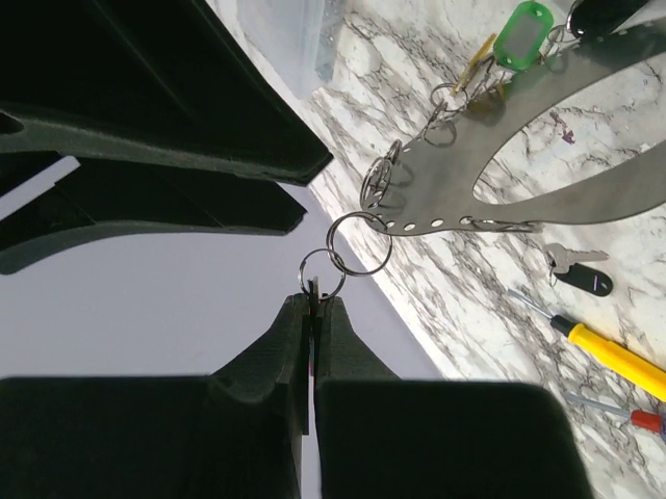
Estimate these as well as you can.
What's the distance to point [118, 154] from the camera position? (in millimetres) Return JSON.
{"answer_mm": 109}

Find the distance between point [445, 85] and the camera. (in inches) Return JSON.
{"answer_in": 12.9}

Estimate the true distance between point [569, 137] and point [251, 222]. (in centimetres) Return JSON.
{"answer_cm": 22.0}

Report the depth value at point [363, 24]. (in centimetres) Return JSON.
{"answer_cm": 37.1}

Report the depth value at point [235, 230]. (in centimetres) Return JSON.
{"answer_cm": 16.2}

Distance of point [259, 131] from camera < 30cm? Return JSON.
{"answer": true}

